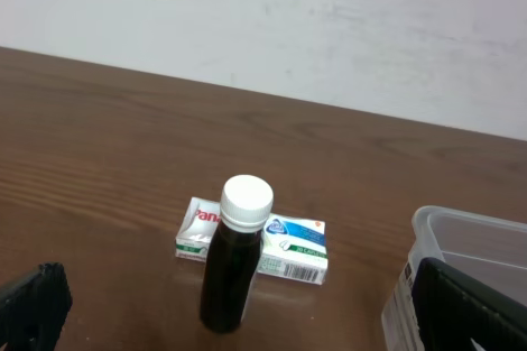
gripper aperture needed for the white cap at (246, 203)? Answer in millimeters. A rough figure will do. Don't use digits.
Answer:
twenty-nine millimetres
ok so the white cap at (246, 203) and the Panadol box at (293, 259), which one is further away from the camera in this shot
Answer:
the Panadol box
